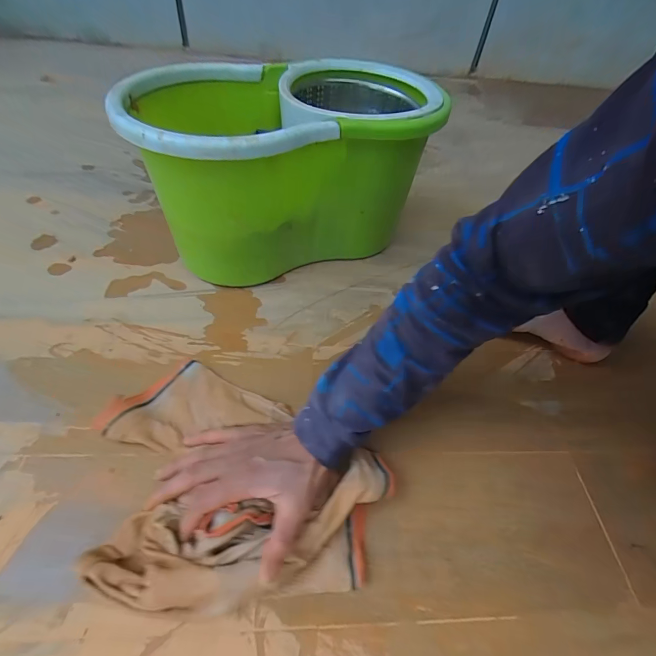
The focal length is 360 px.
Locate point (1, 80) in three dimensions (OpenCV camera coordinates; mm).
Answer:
(-945, -716, 1050)

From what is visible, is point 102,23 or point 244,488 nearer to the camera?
point 244,488

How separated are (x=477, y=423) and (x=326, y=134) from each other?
1.279 ft

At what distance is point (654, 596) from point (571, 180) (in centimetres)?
40.3

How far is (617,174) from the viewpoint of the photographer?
0.198 m

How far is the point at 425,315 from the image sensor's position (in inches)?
12.59

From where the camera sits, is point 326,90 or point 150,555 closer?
point 150,555

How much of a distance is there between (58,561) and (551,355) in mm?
628

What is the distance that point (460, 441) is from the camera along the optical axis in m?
0.433

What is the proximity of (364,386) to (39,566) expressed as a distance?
1.085 feet

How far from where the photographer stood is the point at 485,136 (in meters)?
1.016

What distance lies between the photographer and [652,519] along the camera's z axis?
1.295ft

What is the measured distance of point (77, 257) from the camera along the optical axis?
0.574m

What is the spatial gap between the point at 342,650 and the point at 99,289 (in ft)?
1.755

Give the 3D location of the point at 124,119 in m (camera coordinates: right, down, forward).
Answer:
(-0.212, -0.217, 0.378)

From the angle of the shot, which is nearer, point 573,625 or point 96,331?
point 573,625

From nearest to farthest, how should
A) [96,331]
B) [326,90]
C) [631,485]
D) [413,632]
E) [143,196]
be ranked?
1. [413,632]
2. [631,485]
3. [96,331]
4. [326,90]
5. [143,196]

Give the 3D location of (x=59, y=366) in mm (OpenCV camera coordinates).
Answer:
(-330, 47, 445)

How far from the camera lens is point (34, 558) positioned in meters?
0.325

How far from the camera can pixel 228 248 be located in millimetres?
492

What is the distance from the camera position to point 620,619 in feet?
1.085

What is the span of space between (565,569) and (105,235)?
0.766 meters

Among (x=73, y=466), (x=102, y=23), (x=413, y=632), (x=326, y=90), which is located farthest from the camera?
(x=102, y=23)
